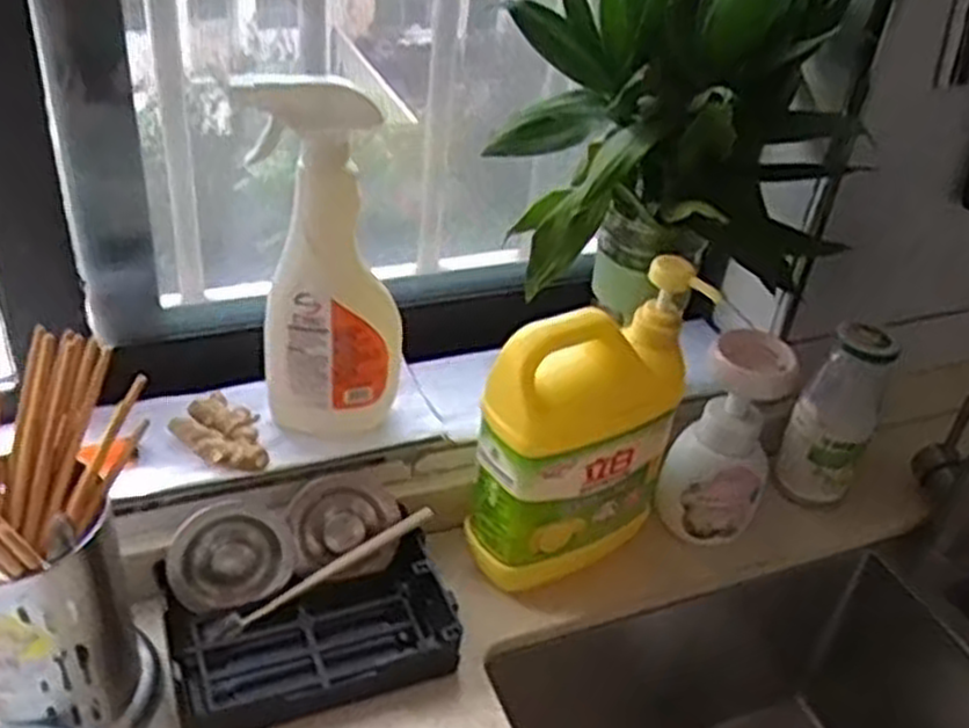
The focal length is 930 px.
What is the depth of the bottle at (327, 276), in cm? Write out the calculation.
Edge pixels: (303, 74), (347, 434)
True span ≈ 24.7 cm
Apparent span = √((347 − 303)² + (434 − 74)²) = 363 px
Distance = focal length × true span / apparent span = 930 × 24.7 / 363 = 63.3 cm
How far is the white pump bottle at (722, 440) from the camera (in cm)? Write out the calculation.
Edge pixels: (771, 333), (687, 541)
True span ≈ 17.4 cm
Apparent span = √((771 − 687)² + (541 − 333)²) = 224 px
Distance = focal length × true span / apparent span = 930 × 17.4 / 224 = 72.2 cm
